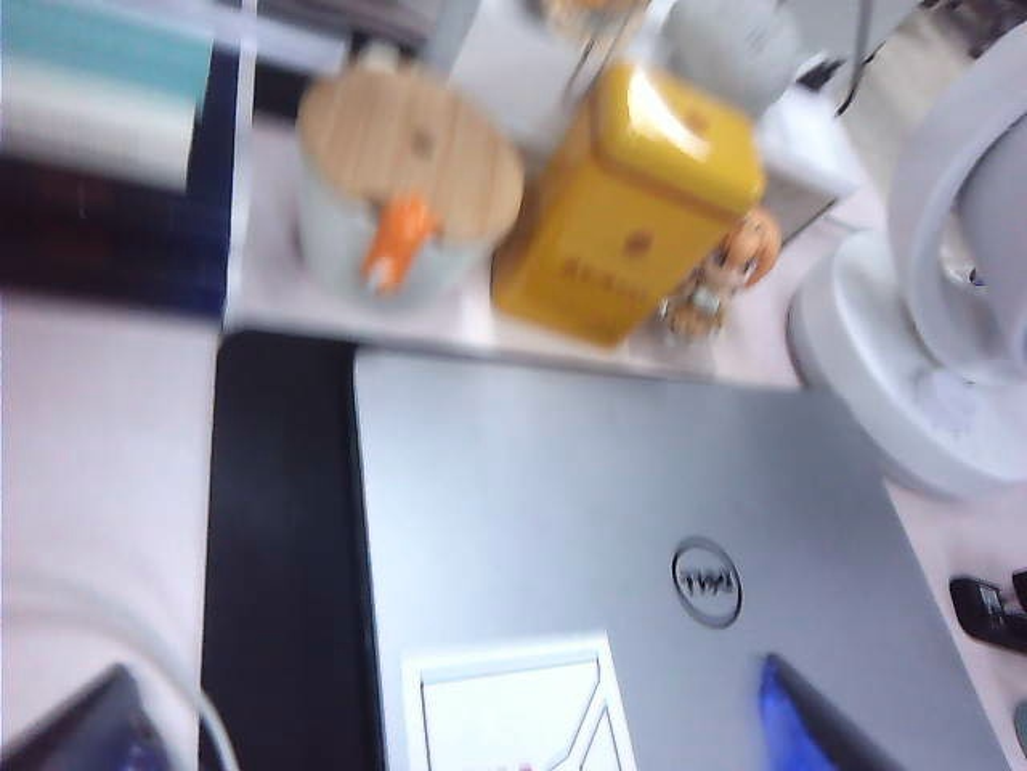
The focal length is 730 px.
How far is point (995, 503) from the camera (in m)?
0.55
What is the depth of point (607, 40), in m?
0.36
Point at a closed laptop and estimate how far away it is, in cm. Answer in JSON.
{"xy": [642, 548], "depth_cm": 34.9}
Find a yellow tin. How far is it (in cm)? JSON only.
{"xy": [634, 199], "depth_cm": 34.7}
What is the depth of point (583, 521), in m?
0.34
